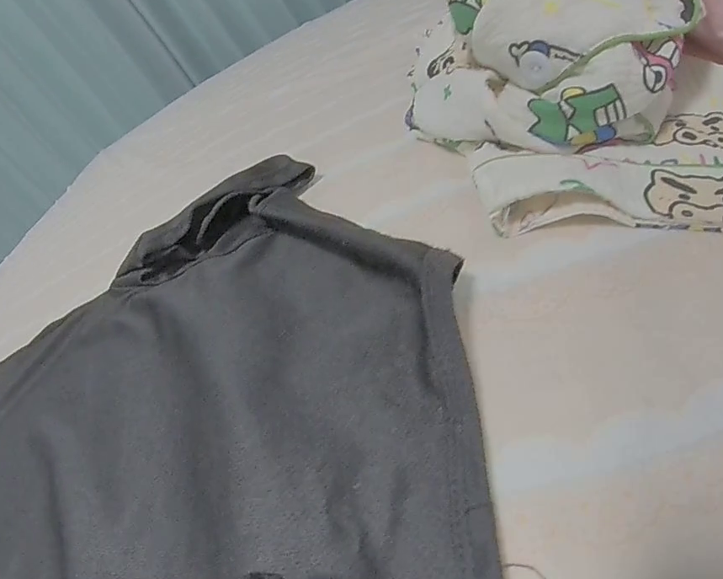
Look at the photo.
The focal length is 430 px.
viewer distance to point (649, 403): 4.6 inches
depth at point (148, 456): 6.3 inches
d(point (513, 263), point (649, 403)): 2.9 inches
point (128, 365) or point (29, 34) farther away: point (29, 34)
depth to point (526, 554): 3.8 inches
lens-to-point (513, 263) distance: 6.9 inches
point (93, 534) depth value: 5.4 inches
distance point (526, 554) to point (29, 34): 78.5 inches
